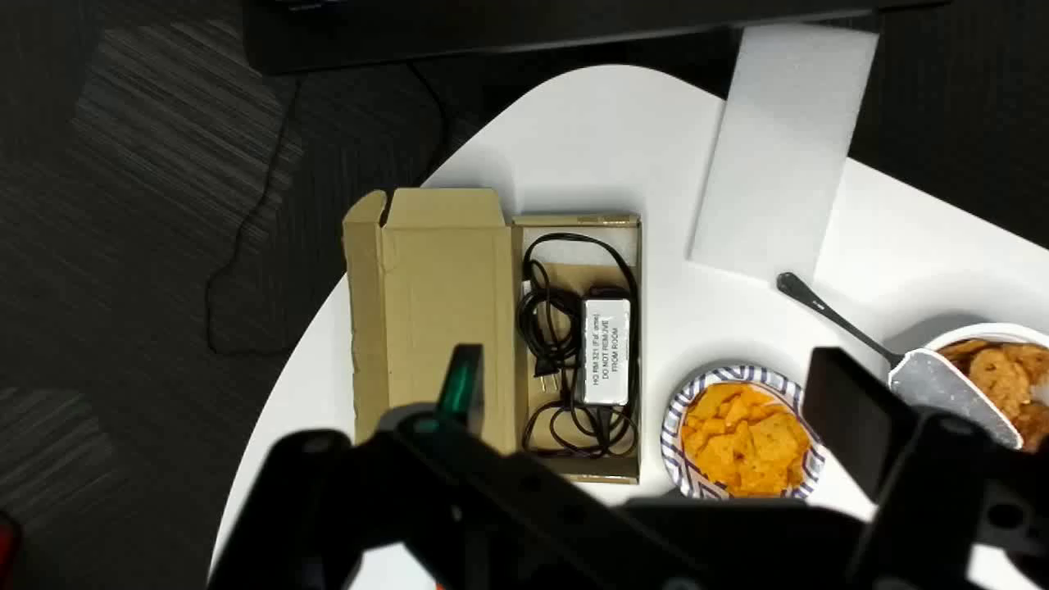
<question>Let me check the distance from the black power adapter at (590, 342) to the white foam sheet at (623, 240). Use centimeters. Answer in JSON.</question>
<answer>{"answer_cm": 10.4}</answer>
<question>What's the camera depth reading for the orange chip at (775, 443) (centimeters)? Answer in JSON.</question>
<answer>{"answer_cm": 58.0}</answer>
